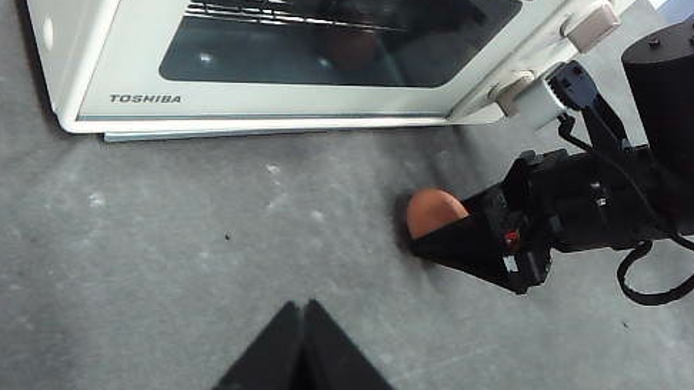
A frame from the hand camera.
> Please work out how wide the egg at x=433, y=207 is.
3.8 centimetres
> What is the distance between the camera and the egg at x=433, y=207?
45.8 centimetres
